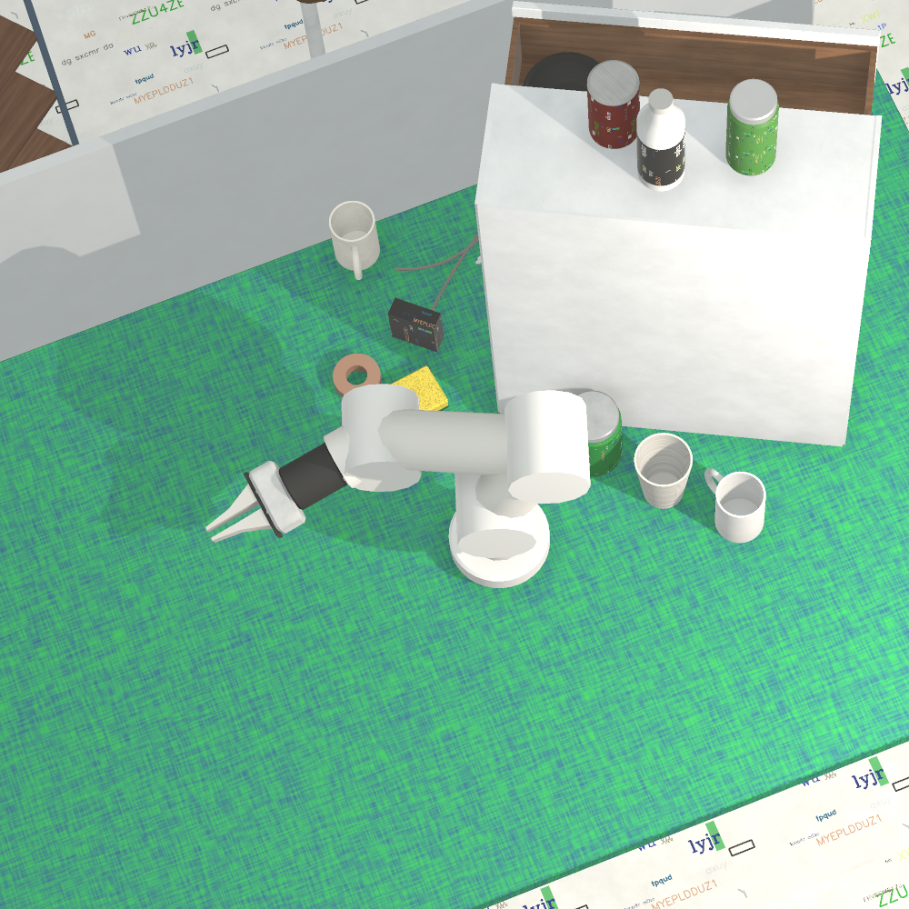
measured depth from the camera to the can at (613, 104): 4.2 meters
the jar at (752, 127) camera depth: 4.1 meters
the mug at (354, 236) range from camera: 5.0 meters
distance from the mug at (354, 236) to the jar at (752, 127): 1.0 meters
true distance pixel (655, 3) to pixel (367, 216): 0.6 meters
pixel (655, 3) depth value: 5.1 meters
